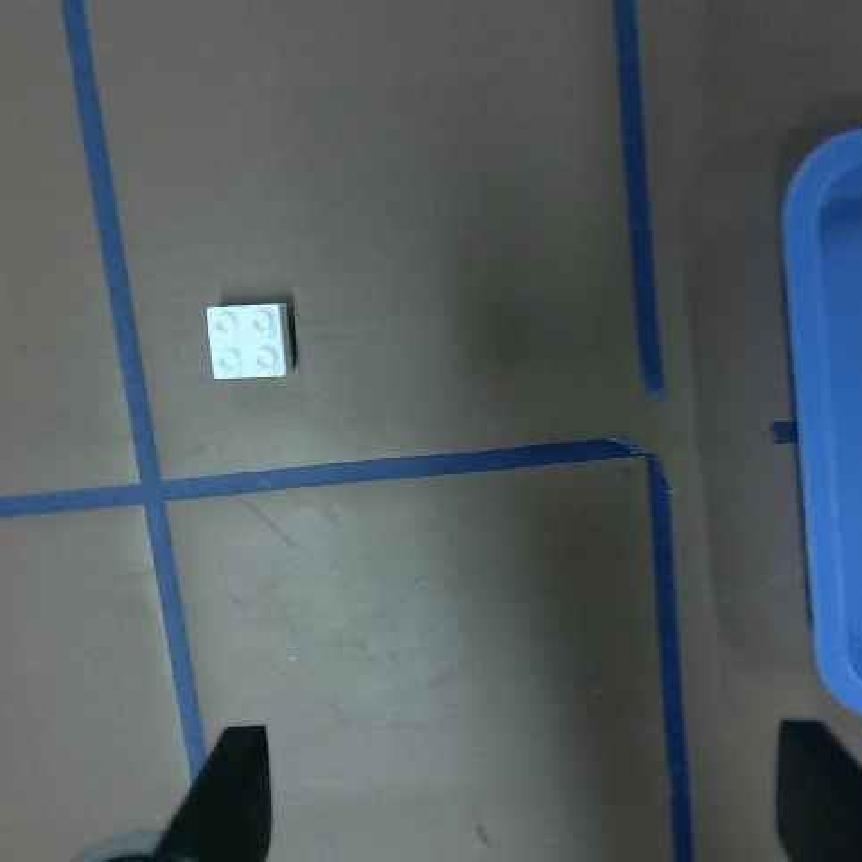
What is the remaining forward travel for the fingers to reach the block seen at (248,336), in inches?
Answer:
Estimated 8.3 inches.
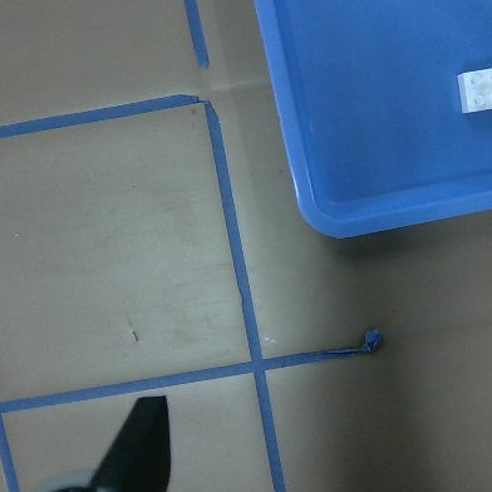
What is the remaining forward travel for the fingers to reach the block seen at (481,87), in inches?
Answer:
Estimated 12.6 inches.
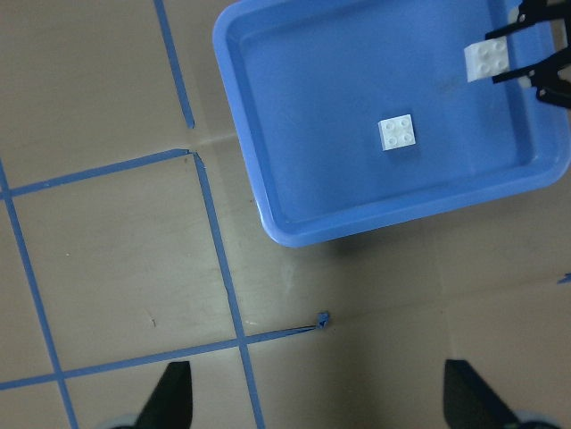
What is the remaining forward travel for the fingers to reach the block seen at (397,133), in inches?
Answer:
Estimated 11.8 inches.
